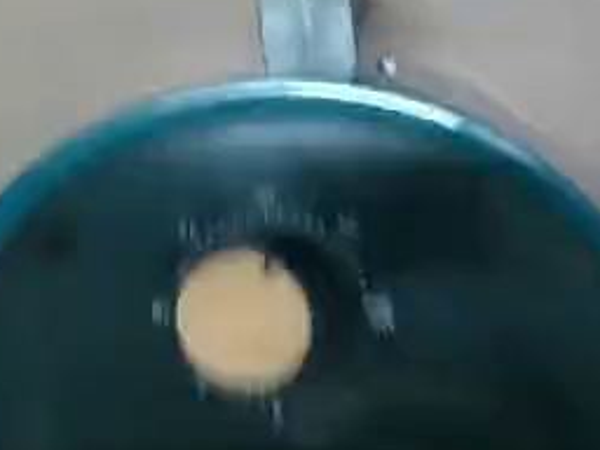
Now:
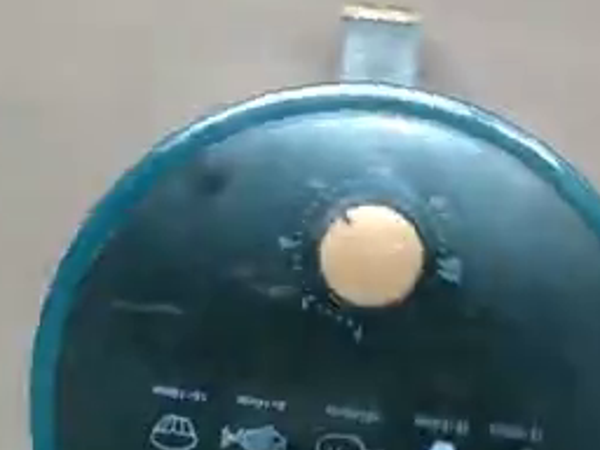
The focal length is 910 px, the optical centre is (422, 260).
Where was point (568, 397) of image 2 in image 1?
[566, 449]
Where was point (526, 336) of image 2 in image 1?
[496, 379]
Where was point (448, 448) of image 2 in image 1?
out of view
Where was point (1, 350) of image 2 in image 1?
out of view
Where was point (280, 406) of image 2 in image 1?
out of view
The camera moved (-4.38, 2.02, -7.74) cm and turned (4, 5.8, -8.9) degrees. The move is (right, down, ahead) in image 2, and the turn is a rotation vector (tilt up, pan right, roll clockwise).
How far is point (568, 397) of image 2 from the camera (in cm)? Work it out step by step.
Match in image 1: (566, 449)
Lens distortion: small
With the camera's turn undone = (566, 449) rotated by (-4, -5.8, 8.9) degrees = (439, 527)
Parallax in y = 527 − 397 = 130 px
Pixels from centre = 527 − 260 = 267 px
Depth = (focal length × move down − pixels from centre × move ahead) / parallax = (910 × 2.02 − 267 × (-7.74)) / 130 = (1838.2 − (-2066.58)) / 130 = 3904.78 / 130 = 30.0 cm
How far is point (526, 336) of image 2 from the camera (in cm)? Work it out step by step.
Match in image 1: (496, 379)
Lens distortion: small
With the camera's turn undone = (496, 379) rotated by (-4, -5.8, 8.9) degrees = (380, 447)
Parallax in x = 380 − 526 = -146 px
Pixels from centre = 380 − 422 = -42 px
Depth = (focal length × move right − pixels from centre × move ahead) / parallax = (910 × (-4.38) − (-42) × (-7.74)) / (-146) = (-3985.8 − 325.08) / (-146) = -4310.88 / (-146) = 29.5 cm
